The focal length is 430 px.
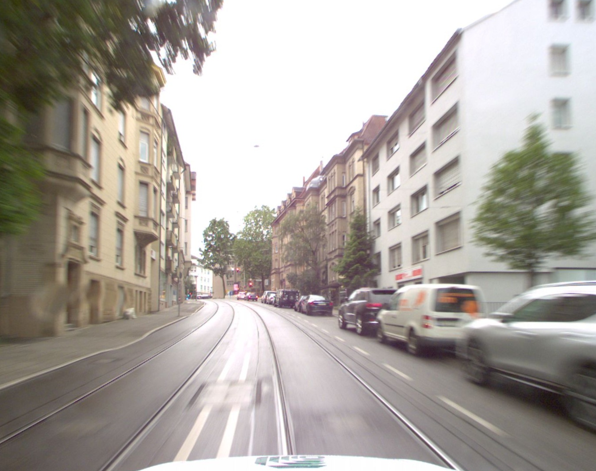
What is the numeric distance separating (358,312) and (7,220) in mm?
11723

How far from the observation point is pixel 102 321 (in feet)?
67.3

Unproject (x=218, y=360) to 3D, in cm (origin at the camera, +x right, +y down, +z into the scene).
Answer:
(-200, 305, 1026)

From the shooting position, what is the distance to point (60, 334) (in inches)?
629

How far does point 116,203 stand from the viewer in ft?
77.6

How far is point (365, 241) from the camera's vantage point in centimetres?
3828

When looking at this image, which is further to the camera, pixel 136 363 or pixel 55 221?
pixel 55 221

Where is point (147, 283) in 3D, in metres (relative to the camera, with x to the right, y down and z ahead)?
(-10.70, 3.36, 29.68)

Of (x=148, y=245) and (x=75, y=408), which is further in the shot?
(x=148, y=245)

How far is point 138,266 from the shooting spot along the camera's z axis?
27678mm

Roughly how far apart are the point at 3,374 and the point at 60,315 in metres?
8.38

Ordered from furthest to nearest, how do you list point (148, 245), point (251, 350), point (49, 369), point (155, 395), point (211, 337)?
point (148, 245) > point (211, 337) > point (251, 350) > point (49, 369) > point (155, 395)

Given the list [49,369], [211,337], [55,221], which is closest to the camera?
[49,369]

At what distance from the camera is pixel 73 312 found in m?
18.0

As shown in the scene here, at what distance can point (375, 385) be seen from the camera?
23.4 ft

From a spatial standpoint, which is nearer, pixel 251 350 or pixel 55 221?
pixel 251 350

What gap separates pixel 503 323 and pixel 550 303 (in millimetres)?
974

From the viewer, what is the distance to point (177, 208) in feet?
160

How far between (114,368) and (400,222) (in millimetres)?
25951

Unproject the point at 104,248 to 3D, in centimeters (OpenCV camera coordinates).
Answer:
(-983, 65, 2144)

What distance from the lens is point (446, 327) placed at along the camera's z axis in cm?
1019

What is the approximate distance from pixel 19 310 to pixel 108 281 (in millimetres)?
5886

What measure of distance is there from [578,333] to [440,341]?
5.16 metres
